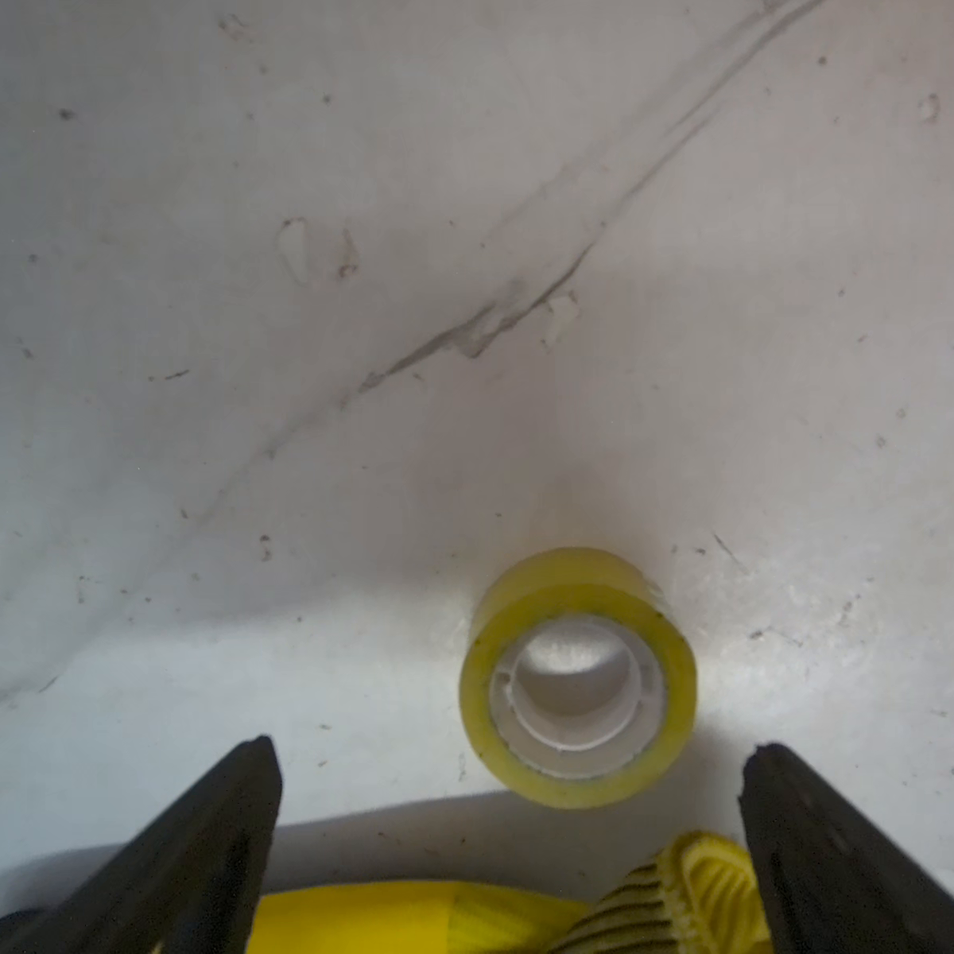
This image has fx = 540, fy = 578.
Gripper pointing at the yellow roll near (574, 753) with under 0.4 inches of offset from its axis? (Y/N)
N

What's the camera's distance to the yellow roll near (574, 753)? Roughly is fine.
5 inches

